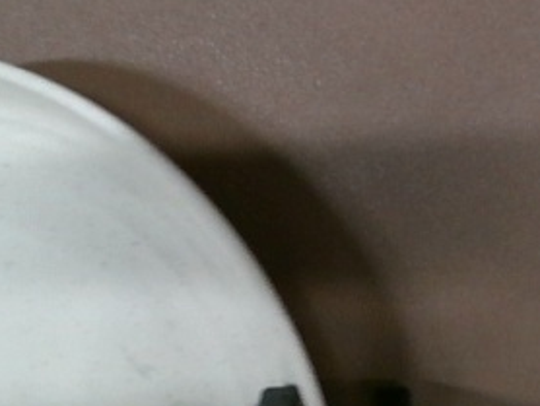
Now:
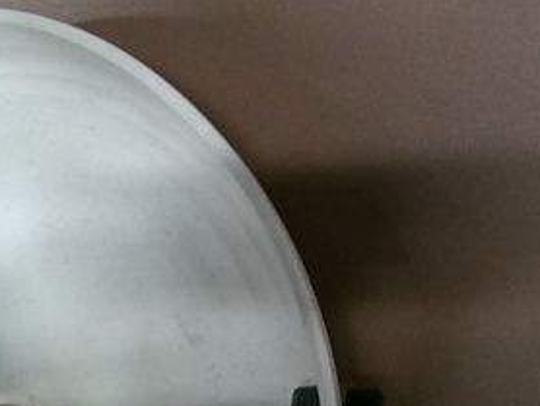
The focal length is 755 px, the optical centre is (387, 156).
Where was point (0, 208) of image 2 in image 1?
out of view
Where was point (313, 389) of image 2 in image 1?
on the gripper
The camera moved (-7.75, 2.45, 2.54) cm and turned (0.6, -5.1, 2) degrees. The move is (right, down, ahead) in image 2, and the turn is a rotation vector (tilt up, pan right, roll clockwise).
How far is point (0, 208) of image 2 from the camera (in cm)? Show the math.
Same point in image 1: out of view, so can't triangulate
Estimated depth ~ 18.8 cm
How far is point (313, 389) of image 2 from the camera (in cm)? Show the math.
Same point in image 1: it moves with the camera, so can't triangulate
Estimated depth ~ 15.6 cm
